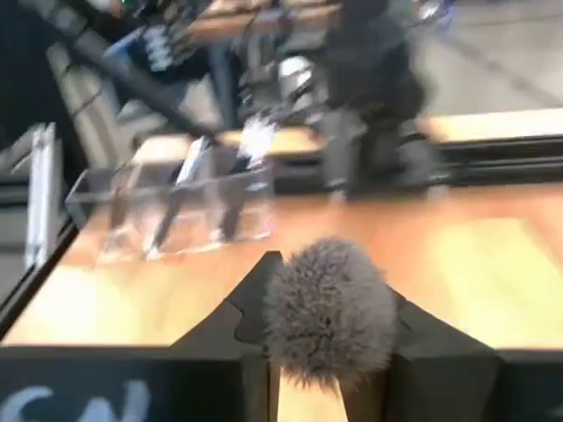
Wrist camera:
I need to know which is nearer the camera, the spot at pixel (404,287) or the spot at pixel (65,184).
The spot at pixel (404,287)
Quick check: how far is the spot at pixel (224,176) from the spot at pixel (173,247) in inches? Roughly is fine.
~4 inches
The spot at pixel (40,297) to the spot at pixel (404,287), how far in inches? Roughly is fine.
~13 inches
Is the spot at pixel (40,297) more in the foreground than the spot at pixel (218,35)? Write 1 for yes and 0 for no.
1
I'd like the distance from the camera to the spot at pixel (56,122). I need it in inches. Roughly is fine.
~16 inches
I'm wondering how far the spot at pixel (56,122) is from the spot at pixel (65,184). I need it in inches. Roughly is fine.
~3 inches
